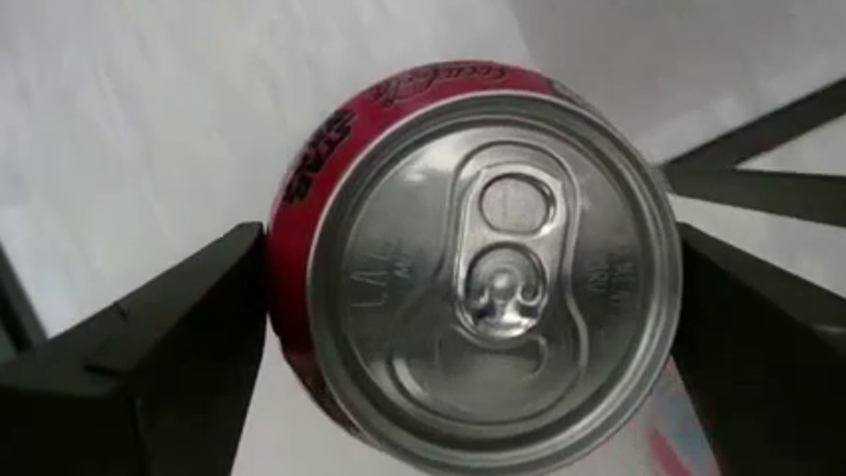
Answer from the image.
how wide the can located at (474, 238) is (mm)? 62 mm or so.
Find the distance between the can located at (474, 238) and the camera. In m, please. Close to 0.091 m.
